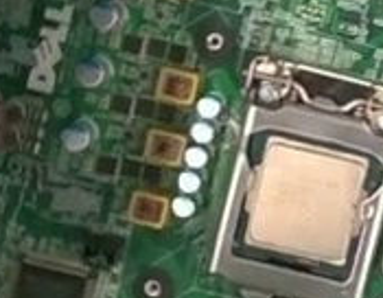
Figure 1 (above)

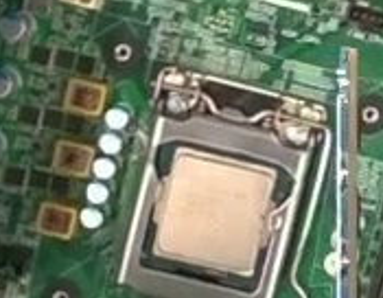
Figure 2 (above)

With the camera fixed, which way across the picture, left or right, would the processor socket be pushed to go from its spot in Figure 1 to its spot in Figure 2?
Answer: Left
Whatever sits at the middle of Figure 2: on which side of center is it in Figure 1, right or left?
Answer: Right
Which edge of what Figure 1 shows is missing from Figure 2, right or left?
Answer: Left
